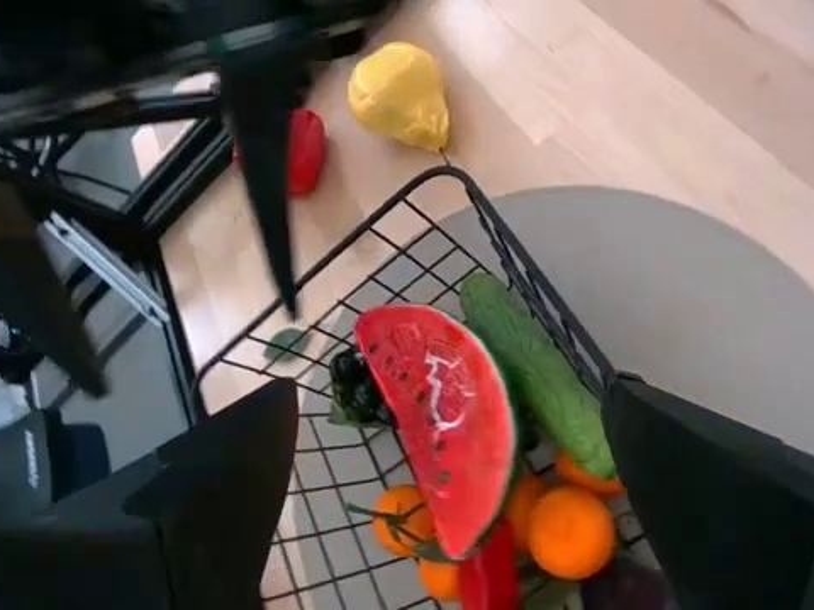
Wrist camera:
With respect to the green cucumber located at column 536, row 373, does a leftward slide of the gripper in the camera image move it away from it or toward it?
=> away from it
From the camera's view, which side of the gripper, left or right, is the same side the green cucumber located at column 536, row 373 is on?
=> right
